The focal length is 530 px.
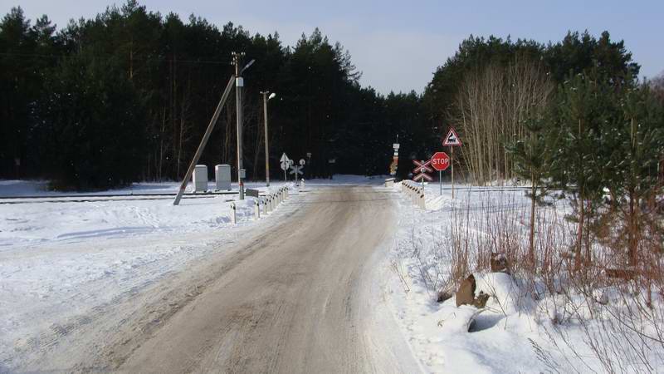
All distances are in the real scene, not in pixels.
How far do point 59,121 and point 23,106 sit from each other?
1607 centimetres

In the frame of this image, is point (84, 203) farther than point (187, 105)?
No

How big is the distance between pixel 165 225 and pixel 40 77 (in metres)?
44.9

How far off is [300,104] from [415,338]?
211ft

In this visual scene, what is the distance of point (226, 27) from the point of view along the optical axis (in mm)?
63844

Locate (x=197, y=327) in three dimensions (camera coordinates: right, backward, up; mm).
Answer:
(-1751, -6855, -1826)

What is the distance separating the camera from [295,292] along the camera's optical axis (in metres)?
8.77

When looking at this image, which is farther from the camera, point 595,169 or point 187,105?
point 187,105

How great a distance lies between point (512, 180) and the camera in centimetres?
4303

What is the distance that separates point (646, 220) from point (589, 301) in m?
2.31

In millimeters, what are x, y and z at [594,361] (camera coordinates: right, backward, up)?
(2545, -5117, -1685)

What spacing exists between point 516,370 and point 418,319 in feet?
6.67

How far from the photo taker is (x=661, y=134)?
30.7 feet

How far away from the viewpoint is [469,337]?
6059 millimetres

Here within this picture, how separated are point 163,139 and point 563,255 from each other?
54436mm

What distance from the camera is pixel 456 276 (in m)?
8.44

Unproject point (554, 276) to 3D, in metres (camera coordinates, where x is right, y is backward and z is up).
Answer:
(3.33, -7.90, -1.33)

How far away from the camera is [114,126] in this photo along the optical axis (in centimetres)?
4453

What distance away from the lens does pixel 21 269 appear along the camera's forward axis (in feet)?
35.4

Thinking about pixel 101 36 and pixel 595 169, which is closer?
pixel 595 169

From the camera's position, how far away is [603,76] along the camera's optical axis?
12.0 m

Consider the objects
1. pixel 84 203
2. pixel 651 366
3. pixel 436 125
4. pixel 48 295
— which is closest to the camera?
pixel 651 366

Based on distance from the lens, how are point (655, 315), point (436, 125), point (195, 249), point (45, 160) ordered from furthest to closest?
point (436, 125)
point (45, 160)
point (195, 249)
point (655, 315)
